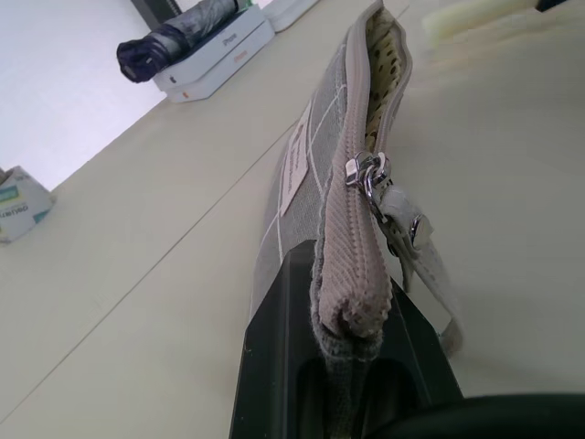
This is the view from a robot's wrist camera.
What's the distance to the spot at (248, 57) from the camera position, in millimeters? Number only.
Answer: 536
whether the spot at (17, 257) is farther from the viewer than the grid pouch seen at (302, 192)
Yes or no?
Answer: yes
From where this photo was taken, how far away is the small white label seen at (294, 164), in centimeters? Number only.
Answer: 14.9
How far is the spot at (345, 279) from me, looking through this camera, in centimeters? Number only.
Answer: 6.1
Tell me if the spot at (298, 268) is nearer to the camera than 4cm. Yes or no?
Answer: no
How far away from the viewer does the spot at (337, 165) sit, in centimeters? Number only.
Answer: 8.2
